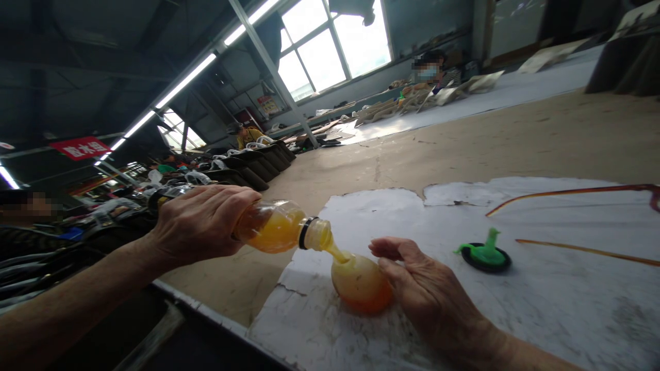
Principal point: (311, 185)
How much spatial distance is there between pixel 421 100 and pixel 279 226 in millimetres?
1534

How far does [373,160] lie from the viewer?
59.3 cm

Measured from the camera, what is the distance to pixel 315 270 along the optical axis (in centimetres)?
26.4

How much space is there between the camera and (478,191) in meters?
0.30

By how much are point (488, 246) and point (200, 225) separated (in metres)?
0.28

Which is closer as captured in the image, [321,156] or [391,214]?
[391,214]

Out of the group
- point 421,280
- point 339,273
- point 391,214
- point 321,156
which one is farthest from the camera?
point 321,156

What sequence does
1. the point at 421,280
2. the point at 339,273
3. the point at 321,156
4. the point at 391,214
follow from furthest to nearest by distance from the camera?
the point at 321,156
the point at 391,214
the point at 339,273
the point at 421,280

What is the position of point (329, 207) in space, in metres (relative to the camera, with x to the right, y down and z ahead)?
(0.045, 0.073, 0.421)

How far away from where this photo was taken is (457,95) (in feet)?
2.98

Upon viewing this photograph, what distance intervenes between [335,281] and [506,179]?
0.38m

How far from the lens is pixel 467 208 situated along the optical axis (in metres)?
0.27

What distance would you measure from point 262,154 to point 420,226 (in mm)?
715

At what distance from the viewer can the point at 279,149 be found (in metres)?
0.87

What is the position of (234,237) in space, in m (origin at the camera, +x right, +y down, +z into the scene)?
(-0.077, 0.067, 0.163)

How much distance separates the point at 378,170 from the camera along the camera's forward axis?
0.52 metres

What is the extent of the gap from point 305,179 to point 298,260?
1.412 feet

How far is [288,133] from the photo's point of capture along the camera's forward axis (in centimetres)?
450.1

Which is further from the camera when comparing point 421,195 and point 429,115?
point 429,115

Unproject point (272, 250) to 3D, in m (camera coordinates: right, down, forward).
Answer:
(-0.039, 0.085, 0.164)

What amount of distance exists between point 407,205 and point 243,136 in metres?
2.43

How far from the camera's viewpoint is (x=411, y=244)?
17.0cm
